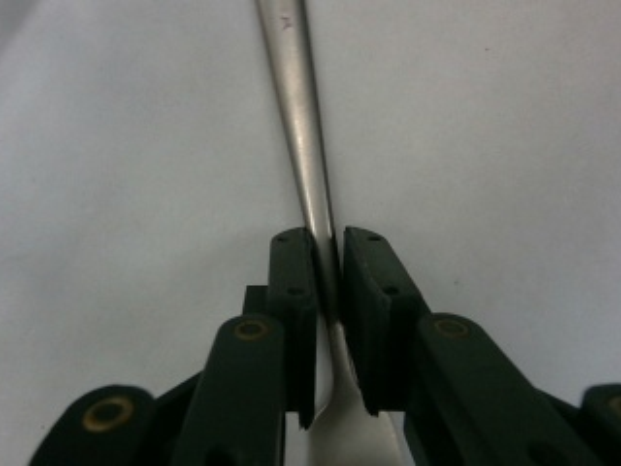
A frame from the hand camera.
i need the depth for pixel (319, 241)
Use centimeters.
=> 9.6
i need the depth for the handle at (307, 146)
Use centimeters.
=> 10.8
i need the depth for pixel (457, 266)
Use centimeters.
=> 11.3
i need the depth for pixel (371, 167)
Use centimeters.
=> 11.2
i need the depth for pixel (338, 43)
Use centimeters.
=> 11.1
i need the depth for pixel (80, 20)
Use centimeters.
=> 10.8
